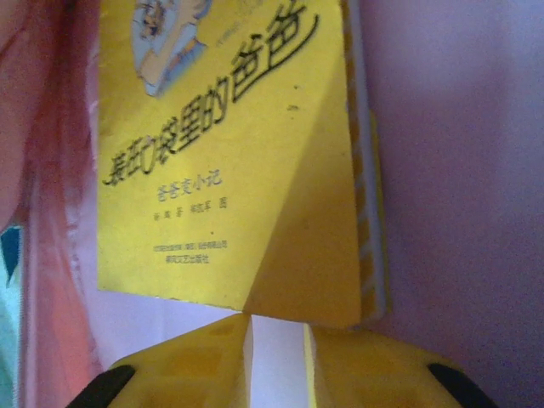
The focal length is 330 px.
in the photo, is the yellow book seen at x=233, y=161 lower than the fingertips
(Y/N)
N
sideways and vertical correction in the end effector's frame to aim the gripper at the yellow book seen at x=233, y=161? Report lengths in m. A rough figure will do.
left 0.01 and up 0.04
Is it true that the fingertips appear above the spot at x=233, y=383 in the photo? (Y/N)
Y
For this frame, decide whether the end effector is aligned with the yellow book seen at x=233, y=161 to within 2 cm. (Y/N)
N
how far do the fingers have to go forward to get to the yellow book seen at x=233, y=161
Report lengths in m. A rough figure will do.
0.03
